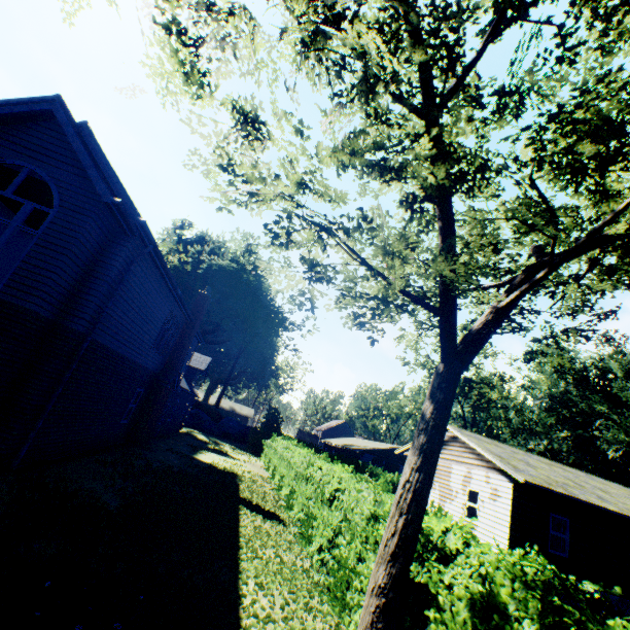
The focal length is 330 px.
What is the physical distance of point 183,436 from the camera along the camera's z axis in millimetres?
26724

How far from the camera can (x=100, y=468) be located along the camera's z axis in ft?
33.2

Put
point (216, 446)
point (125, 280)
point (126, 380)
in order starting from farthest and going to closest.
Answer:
point (216, 446) → point (126, 380) → point (125, 280)

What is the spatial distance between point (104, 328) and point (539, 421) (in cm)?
8114

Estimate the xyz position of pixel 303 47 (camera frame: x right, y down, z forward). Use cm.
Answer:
(-10, -238, 290)

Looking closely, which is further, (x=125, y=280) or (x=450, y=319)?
(x=125, y=280)

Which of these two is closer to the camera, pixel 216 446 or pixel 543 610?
pixel 543 610

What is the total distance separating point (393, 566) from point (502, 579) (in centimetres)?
170

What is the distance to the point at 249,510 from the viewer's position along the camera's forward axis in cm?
1219

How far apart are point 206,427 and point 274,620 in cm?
3965

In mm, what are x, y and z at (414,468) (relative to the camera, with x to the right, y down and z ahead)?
(1613, 2495, 5378)

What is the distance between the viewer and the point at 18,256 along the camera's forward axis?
12219mm

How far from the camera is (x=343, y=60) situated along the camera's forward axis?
2.99m

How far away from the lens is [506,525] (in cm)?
1496

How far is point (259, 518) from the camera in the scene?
1164cm

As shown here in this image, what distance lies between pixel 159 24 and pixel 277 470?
1992cm

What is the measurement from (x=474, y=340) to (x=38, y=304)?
378 inches

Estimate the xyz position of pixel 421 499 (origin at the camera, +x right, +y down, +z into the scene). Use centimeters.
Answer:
(166, 287, 516)

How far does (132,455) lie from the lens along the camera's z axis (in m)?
12.5

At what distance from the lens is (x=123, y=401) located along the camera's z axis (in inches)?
544

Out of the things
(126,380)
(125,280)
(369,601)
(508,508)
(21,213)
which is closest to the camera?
(369,601)

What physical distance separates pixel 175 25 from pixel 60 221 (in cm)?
581

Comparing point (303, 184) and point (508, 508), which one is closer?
point (303, 184)
